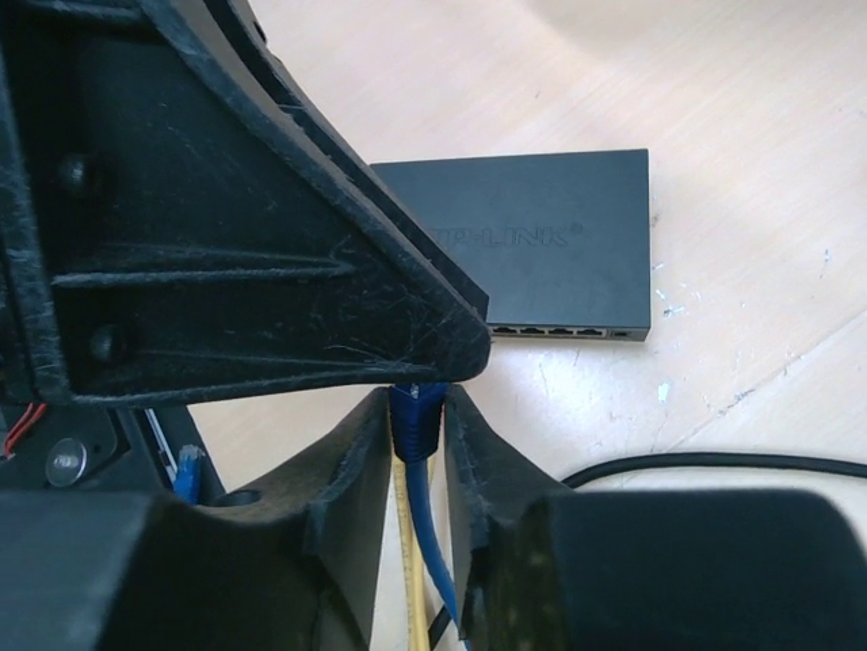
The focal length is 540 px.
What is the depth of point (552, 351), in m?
0.285
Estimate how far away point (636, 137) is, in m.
0.308
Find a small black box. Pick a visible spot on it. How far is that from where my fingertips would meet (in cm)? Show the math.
Where the fingertips would meet: at (417, 398), depth ≈ 14.9 cm
Small black box: at (549, 229), depth ≈ 28.0 cm
Ahead = object depth − fingertip depth = 28.0 − 14.9 = 13.1 cm
Right of the fingertips ≈ 6.4 cm
Down from the fingertips ≈ -7.1 cm
Distance = √(ahead² + right² + down²) = √(13.1² + 6.4² + (-7.1)²) = 16.2 cm
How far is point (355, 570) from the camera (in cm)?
7.3
